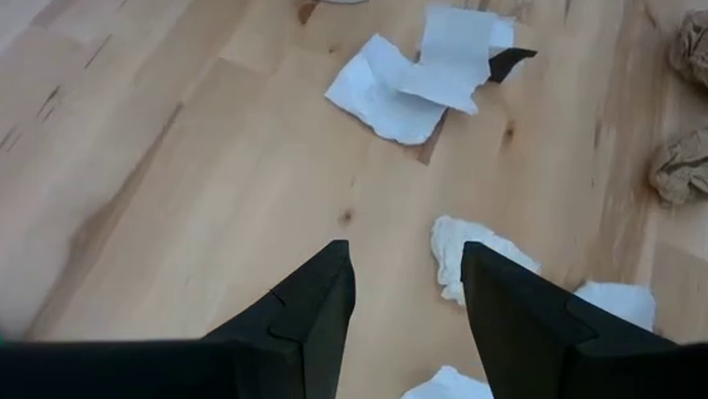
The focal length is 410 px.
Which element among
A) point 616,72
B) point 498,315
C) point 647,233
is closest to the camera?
point 498,315

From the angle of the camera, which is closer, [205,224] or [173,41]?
[205,224]

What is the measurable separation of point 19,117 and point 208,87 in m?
0.121

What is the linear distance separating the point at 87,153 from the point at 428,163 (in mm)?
230

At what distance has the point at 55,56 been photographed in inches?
11.75

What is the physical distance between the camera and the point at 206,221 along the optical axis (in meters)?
0.269

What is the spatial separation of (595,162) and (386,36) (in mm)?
193

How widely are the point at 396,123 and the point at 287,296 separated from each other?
244 millimetres

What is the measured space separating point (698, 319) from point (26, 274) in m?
0.436

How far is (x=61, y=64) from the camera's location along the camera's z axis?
29.7 cm

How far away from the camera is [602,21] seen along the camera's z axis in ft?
1.189

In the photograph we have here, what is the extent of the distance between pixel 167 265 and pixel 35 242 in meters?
0.079

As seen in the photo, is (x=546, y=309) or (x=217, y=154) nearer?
(x=546, y=309)

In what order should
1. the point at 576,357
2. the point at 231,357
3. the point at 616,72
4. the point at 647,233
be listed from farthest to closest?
the point at 616,72 → the point at 647,233 → the point at 576,357 → the point at 231,357

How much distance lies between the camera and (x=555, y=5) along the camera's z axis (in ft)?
1.188

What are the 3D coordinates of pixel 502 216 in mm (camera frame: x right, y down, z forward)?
(106, 12, 289)

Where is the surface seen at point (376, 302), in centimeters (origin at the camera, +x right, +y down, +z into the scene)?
(1.4, 6.5, 26.2)

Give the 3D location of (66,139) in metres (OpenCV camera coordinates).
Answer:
(-0.190, -0.040, 0.279)

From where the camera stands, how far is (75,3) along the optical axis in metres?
0.315

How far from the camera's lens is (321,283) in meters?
0.080

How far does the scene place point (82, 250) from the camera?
0.257m

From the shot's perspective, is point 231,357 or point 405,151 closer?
point 231,357

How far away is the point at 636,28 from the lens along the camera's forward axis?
1.194ft
